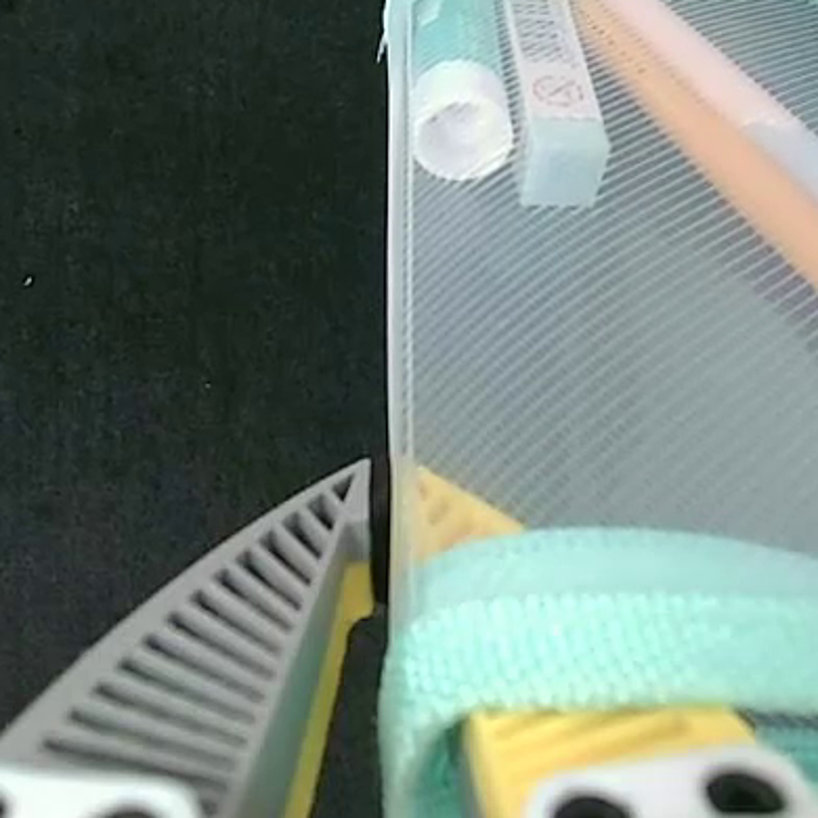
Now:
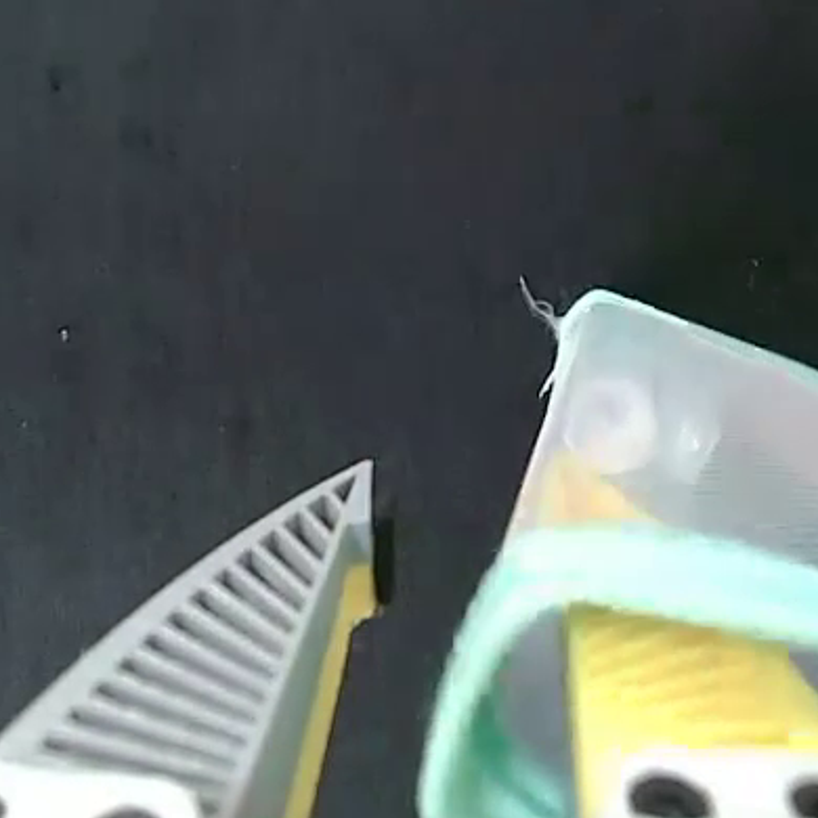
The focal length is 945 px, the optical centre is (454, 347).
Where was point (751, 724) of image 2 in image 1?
on the gripper
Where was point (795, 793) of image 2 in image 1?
on the gripper
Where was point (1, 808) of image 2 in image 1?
on the gripper
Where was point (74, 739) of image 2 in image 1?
on the gripper
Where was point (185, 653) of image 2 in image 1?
on the gripper
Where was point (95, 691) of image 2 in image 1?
on the gripper
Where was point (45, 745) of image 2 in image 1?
on the gripper
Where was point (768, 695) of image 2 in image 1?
on the gripper
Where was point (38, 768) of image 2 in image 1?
on the gripper
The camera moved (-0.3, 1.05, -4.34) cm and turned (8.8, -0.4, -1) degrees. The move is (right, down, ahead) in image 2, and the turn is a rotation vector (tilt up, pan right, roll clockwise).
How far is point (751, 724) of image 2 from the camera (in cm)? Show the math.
Match in image 1: it moves with the camera, so can't triangulate
Depth ≈ 7.6 cm
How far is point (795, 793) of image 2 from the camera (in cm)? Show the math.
Match in image 1: it moves with the camera, so can't triangulate
Depth ≈ 6.9 cm
